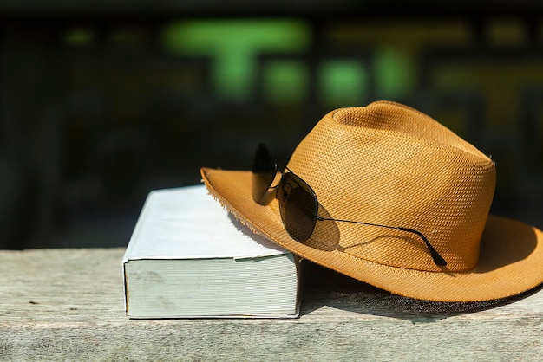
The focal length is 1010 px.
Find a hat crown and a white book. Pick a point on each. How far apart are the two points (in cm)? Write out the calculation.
Hat crown: pixel (395, 186), depth ≈ 83.3 cm
White book: pixel (204, 263), depth ≈ 81.1 cm
Gap in the image plane ≈ 16.9 cm
Depth gap = 83.3 − 81.1 = 2.2 cm
Straight-line distance = √(gap in the image plane² + depth gap²) = √(16.9² + 2.2²) = 17.0 cm
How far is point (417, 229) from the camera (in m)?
0.845
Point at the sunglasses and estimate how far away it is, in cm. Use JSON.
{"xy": [301, 201], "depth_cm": 83.2}
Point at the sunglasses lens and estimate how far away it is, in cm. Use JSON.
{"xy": [297, 207], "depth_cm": 83.5}
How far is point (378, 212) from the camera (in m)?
0.838
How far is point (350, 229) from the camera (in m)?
0.844
